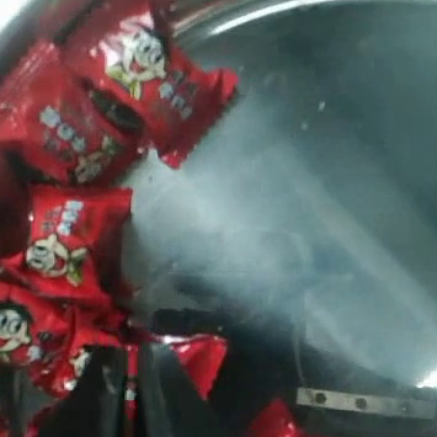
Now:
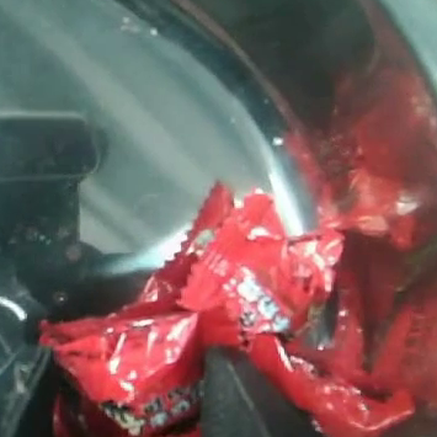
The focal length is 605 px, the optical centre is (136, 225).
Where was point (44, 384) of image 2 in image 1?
on the gripper
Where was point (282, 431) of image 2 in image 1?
on the gripper
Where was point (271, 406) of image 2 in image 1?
on the gripper
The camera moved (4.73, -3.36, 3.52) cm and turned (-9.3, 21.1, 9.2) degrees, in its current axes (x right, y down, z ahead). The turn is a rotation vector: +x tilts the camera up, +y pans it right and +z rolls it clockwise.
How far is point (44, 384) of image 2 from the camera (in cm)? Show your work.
In image 1: it moves with the camera, so can't triangulate
Depth ~ 10.0 cm
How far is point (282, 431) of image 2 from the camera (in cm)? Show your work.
In image 1: it moves with the camera, so can't triangulate
Depth ~ 8.4 cm
